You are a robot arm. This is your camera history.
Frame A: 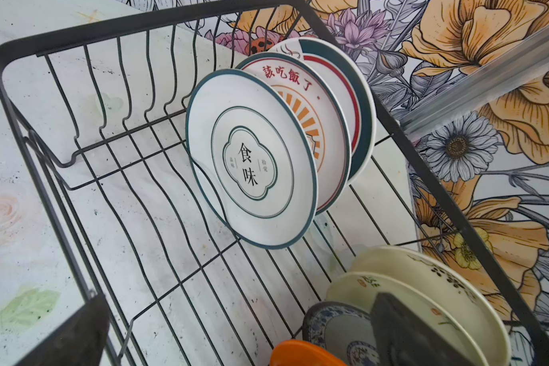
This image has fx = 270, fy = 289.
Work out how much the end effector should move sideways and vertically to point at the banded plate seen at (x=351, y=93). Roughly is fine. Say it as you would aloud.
right twelve centimetres / up two centimetres
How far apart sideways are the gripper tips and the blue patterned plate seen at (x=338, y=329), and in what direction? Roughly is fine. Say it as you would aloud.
right ten centimetres
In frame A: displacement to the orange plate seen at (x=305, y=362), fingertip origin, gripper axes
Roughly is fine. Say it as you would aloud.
right six centimetres / down seventeen centimetres / forward seven centimetres
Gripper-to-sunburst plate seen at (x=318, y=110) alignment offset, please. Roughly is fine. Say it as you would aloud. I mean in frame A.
right eight centimetres / up one centimetre
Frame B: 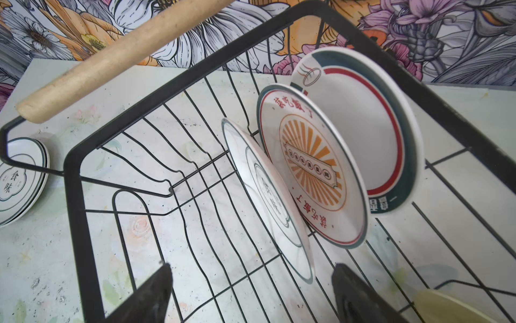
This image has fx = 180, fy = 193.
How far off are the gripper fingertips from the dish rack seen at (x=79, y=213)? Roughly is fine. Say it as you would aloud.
eighteen centimetres
